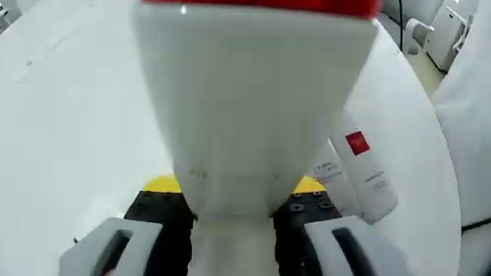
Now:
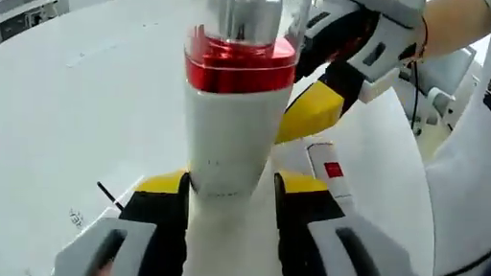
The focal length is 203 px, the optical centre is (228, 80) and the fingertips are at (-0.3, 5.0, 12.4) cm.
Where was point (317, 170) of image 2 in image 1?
[340, 148]
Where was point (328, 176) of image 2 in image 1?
[352, 152]
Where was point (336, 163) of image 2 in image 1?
[358, 132]
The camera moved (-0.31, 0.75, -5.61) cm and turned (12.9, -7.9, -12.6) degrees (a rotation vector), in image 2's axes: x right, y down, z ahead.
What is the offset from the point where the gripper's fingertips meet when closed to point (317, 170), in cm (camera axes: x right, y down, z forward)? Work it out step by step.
Match in image 1: (340, 148)
Lens distortion: significant, but it mostly cancels in the depth
With the camera's turn undone = (340, 148) rotated by (-12.9, 7.9, 12.6) degrees = (370, 247)
Shift in y = 247 - 170 = 77 px
Pixels from centre = 247 - 80 = 167 px
Depth = (focal length · move down - pixels from centre · move ahead) / shift = (203 · 0.75 - 167 · (-5.61)) / 77 = (152.25 - (-936.87)) / 77 = 1089.12 / 77 = 14.1 cm
Right of the camera ≈ 7.2 cm
Down from the camera ≈ 7.2 cm
Offset = (right, down, depth) - fingertips = (7.2, 7.2, 14.1) - (-0.3, 5.0, 12.4) = (7.5, 2.2, 1.7) cm
Between the fingers? no
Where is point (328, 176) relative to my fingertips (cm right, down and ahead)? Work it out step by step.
Match in image 1: (352, 152)
Lens distortion: significant, but it mostly cancels in the depth
With the camera's turn undone = (352, 152) rotated by (-12.9, 7.9, 12.6) degrees = (386, 258)
Shift in y = 258 - 176 = 82 px
Pixels from centre = 258 - 80 = 178 px
Depth = (focal length · move down - pixels from centre · move ahead) / shift = (203 · 0.75 - 178 · (-5.61)) / 82 = (152.25 - (-998.58)) / 82 = 1150.83 / 82 = 14.0 cm
Right of the camera ≈ 8.3 cm
Down from the camera ≈ 8.0 cm
Offset = (right, down, depth) - fingertips = (8.3, 8.0, 14.0) - (-0.3, 5.0, 12.4) = (8.6, 3.0, 1.6) cm
Between the fingers? no
